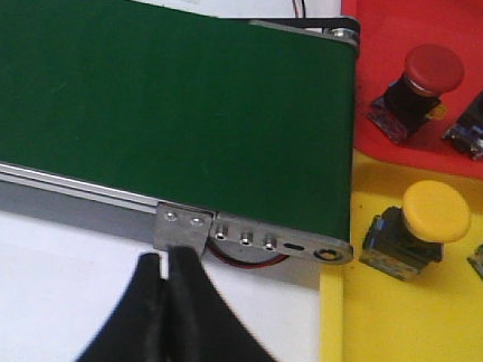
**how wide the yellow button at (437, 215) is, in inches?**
1.4in

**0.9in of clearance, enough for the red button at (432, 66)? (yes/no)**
no

